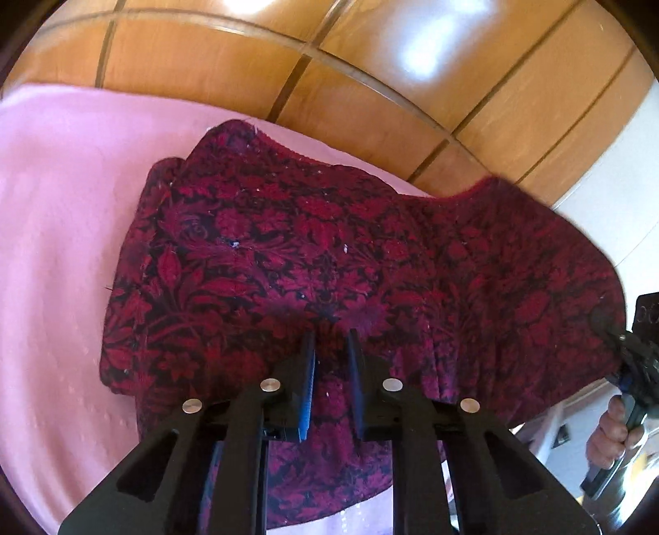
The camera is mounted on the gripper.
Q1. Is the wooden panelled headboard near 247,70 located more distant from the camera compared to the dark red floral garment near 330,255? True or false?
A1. True

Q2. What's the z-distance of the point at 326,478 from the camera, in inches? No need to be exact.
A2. 4 in from the camera.

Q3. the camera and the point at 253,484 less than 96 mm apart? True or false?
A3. True

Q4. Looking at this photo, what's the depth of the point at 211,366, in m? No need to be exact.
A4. The point at 211,366 sits about 0.09 m away.

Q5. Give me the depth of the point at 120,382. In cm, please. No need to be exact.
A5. Close to 8 cm.

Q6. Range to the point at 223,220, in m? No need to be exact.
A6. Roughly 0.14 m.

